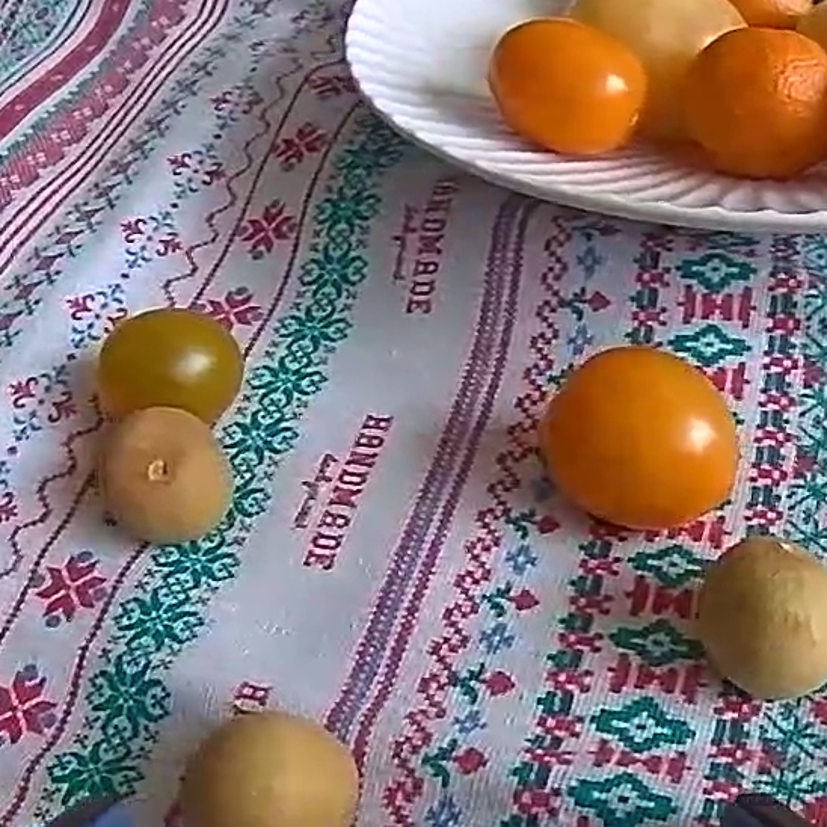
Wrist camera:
Camera-wise, the brown fruit at <165, 474> or the tan fruit at <270, 791>, which is closer? The tan fruit
I want the one farther from the camera, the yellow-green tomato at <168, 365> or the orange tomato at <640, 436>. The yellow-green tomato
Does the orange tomato at <640, 436> surpass 60 millimeters in width? No
How far does the brown fruit at <165, 474> sit from the tan fruit at <270, 791> (mm)? 77 millimeters
Taking depth into account, what's the distance between the orange tomato at <640, 436> and the yellow-green tomato at <168, 365> (mm)? 101 millimeters
